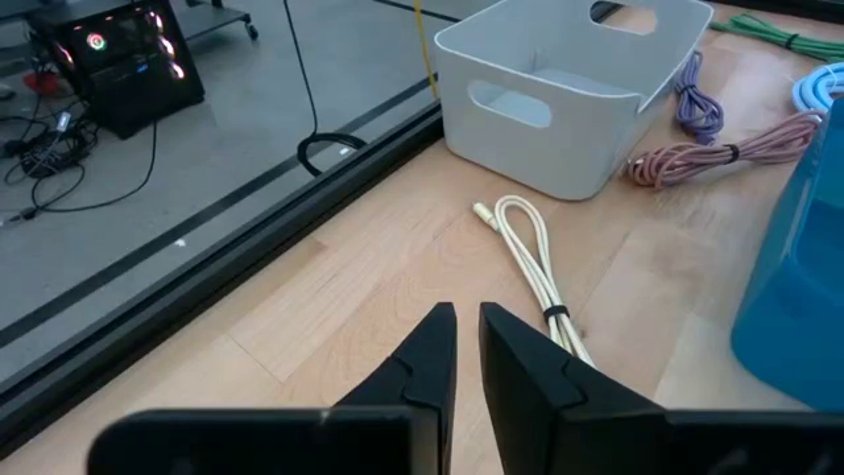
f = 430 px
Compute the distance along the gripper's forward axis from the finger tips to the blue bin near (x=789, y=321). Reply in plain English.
Along the tool axis, the blue bin sits beyond the tool tip by 0.057 m.

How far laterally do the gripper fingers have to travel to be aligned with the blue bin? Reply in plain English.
Laterally, the blue bin lies away from the gripper tips by 0.140 m to the right.

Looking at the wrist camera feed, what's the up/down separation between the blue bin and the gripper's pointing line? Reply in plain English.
The end-effector-frame vertical offset from the gripper line to the blue bin comes out to 0.035 m down.

